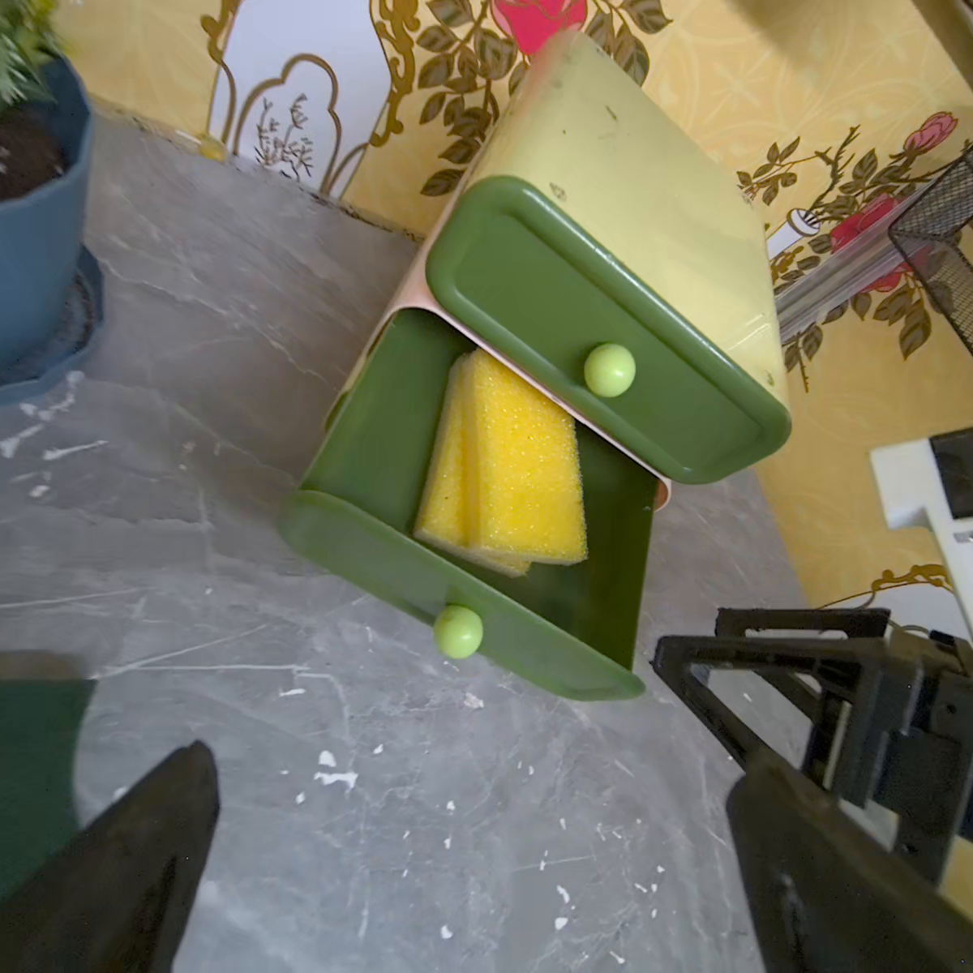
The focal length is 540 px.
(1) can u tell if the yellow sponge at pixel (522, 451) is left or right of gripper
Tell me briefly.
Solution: Right for the yellow sponge at pixel (522, 451).
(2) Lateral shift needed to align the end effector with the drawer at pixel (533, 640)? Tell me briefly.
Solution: About 3.1 centimeters to the right, I think.
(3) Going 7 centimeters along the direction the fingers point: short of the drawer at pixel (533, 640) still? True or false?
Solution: true
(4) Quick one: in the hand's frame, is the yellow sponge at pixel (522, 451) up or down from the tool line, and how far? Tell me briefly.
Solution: The gripper should go 3.3 centimeters down.
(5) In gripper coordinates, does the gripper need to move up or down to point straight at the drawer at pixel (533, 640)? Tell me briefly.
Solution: Shift down.
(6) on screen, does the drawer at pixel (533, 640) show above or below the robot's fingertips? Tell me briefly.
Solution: The drawer at pixel (533, 640) appears above the robot's fingertips in the picture.
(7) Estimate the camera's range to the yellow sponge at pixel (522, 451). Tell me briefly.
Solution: 29.0 centimeters, roughly.
